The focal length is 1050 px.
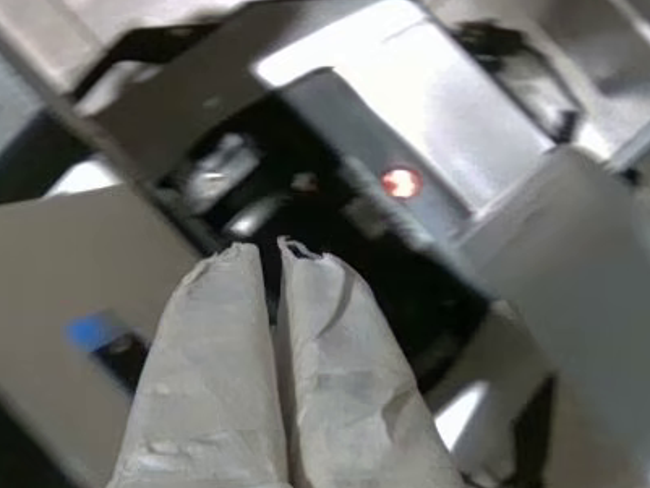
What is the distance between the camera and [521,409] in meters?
1.050

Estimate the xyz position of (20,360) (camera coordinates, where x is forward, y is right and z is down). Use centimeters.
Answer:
(21.5, -6.6, 2.5)

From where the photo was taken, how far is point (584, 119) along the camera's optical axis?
1.172 meters

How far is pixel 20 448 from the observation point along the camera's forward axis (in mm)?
198

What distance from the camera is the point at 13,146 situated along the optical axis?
44.5 centimetres

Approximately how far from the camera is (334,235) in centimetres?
102.9

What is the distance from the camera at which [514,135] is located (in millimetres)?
1010

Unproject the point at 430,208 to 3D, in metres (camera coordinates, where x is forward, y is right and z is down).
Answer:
(1.015, 0.094, -0.032)

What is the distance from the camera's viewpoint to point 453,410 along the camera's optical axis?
1036 mm

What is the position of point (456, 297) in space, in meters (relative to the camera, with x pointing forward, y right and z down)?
(1.016, 0.119, 0.053)

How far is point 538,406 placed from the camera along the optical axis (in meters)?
1.073

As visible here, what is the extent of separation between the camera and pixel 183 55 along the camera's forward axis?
1.030 meters
